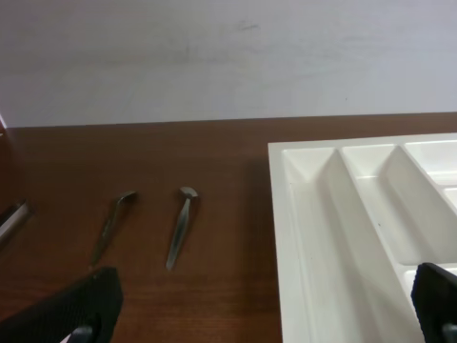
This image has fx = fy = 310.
Q: Distance from the end of the fingers to the metal spoon at (190, 194), please.
A: Approx. 332 millimetres.
